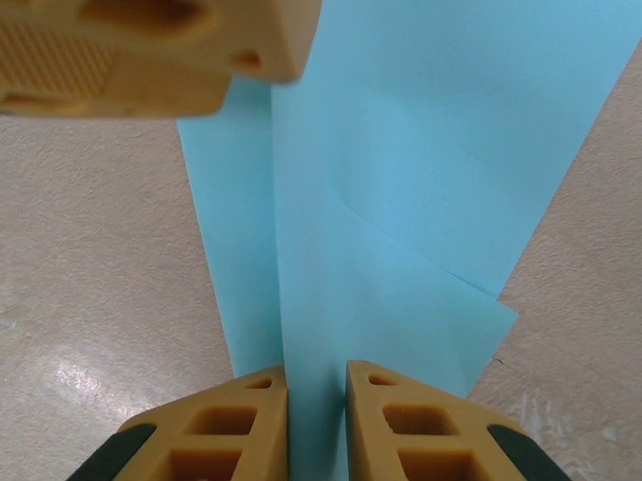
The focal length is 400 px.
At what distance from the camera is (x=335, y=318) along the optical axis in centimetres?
10.1

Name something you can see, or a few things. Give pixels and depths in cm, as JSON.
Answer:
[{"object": "paper", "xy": [401, 200], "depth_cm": 10.5}]

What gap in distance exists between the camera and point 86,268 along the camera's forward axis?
0.338 feet

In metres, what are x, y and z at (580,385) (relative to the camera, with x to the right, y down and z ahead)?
(0.067, 0.038, 0.100)

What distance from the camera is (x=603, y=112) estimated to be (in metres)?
0.107

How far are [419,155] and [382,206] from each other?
0.017 metres

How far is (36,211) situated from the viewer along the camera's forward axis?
104mm

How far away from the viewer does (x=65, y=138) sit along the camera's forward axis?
106 millimetres

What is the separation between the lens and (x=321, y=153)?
4.16 inches

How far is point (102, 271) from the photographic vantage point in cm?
10.3

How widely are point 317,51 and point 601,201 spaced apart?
0.087 metres

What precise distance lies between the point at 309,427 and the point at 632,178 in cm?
10.6

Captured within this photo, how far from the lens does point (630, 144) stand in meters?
0.106

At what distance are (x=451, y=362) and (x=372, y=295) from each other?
2.6 centimetres

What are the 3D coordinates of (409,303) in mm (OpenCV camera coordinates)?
(24, 17, 102)
